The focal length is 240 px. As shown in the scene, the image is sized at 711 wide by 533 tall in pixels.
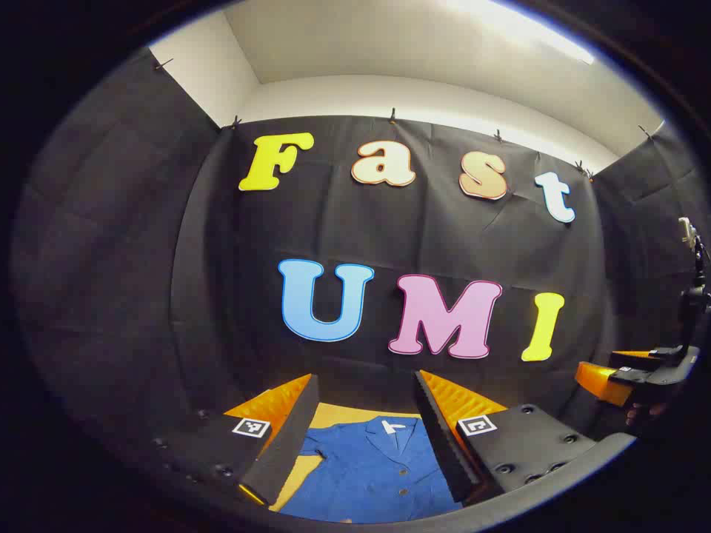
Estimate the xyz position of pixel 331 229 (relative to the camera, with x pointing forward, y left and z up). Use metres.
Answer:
(0.801, 0.083, 0.143)

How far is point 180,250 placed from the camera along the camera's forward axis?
2.362 feet

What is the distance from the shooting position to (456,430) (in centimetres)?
6.5

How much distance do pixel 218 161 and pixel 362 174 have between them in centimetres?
65.1

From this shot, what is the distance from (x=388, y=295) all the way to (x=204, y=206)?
82.8 centimetres

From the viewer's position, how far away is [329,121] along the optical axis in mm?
833

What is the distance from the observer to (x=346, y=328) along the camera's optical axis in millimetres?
781

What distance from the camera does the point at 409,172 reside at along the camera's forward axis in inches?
30.82

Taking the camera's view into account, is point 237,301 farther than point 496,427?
Yes

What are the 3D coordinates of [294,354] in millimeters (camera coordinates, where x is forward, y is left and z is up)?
(791, 226, -362)

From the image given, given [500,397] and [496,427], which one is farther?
[500,397]

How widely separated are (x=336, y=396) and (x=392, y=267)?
1.927 ft

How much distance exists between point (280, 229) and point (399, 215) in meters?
0.423

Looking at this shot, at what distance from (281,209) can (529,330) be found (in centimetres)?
105.0

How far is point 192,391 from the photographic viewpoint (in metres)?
0.650

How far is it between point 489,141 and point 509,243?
0.500 metres

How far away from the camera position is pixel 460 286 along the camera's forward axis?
72.4cm

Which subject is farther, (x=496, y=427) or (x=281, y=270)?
(x=281, y=270)

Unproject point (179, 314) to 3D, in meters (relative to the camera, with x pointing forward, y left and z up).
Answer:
(0.694, 0.664, -0.196)

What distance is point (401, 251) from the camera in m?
0.778

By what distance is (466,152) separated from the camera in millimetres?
730
